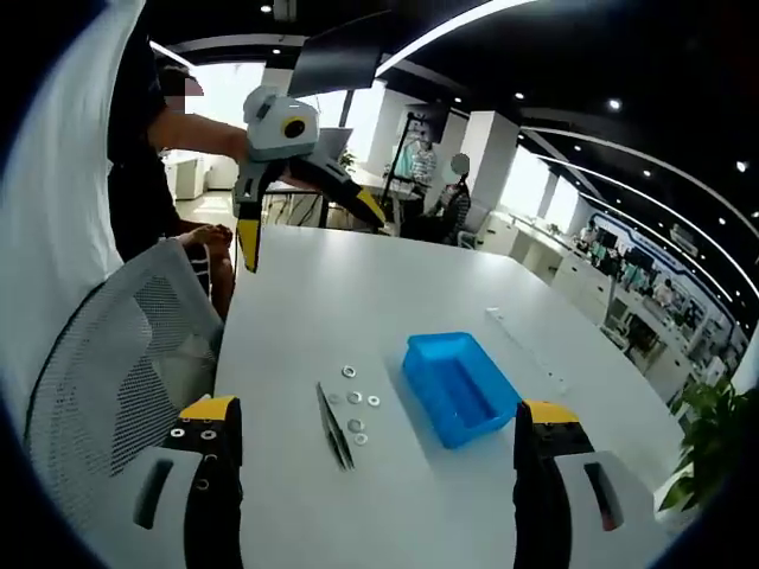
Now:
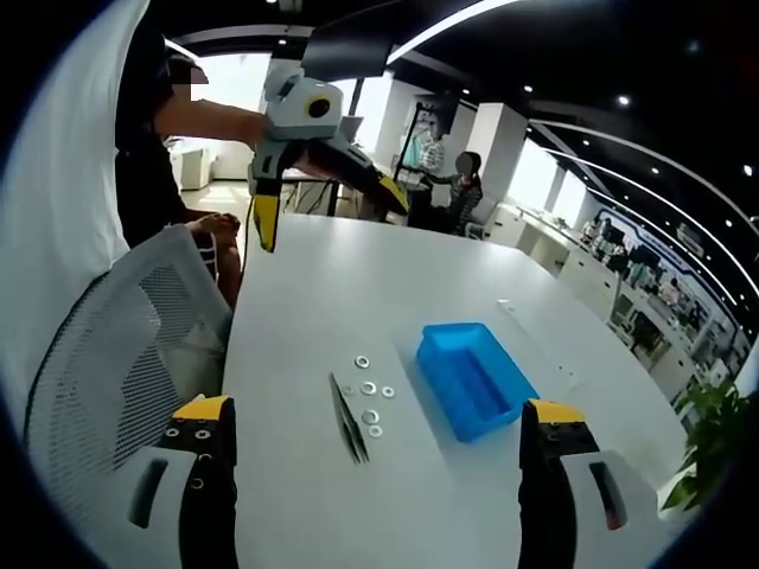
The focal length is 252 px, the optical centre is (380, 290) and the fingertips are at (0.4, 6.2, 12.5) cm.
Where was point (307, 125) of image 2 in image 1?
[285, 145]
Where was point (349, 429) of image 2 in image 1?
[335, 437]
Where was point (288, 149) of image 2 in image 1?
[269, 170]
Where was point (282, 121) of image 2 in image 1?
[260, 143]
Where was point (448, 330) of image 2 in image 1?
[434, 339]
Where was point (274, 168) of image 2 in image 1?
[255, 191]
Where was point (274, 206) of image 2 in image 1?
[255, 230]
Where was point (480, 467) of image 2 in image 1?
[467, 473]
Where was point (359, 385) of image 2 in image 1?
[346, 394]
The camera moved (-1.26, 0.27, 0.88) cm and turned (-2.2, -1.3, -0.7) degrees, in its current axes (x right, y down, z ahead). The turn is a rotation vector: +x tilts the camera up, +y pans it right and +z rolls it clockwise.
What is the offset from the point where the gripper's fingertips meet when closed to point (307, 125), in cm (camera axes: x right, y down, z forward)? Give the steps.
Same point in image 1: (285, 145)
Lens distortion: too large to triangulate
Estimated depth ~ 20.4 cm
Right of the camera ~ -7.3 cm
Down from the camera ~ -16.5 cm
From the fingertips = (right, down, depth) - fingertips = (-7.3, -16.5, 20.4) - (0.4, 6.2, 12.5) = (-7.7, -22.7, 7.9) cm
Between the fingers? no
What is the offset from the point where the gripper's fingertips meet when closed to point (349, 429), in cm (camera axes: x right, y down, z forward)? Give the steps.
Same point in image 1: (335, 437)
Lens distortion: too large to triangulate
Estimated depth ~ 24.3 cm
Right of the camera ~ -3.4 cm
Down from the camera ~ 15.2 cm
From the fingertips = (right, down, depth) - fingertips = (-3.4, 15.2, 24.3) - (0.4, 6.2, 12.5) = (-3.8, 9.0, 11.8) cm
Between the fingers? no
